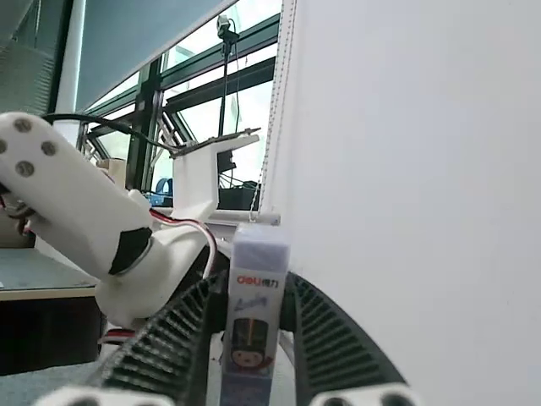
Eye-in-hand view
Behind the eraser near 252,339, at a greater camera distance, sits the spot at pixel 26,96, by 2371 millimeters.
The z-distance from the camera to the spot at pixel 490,298 is 437 millimeters.
In the comparison between the spot at pixel 433,183 and the spot at pixel 296,239, the closer to the camera is the spot at pixel 433,183.
The range from the camera to the spot at pixel 450,207 is 491 millimeters.
The distance from the spot at pixel 450,207 to the eraser near 252,339 is 437 millimeters.
The spot at pixel 322,317 has a depth from the camera of 101 millimeters.
The spot at pixel 433,231 has a depth from the camera of 503 millimeters.
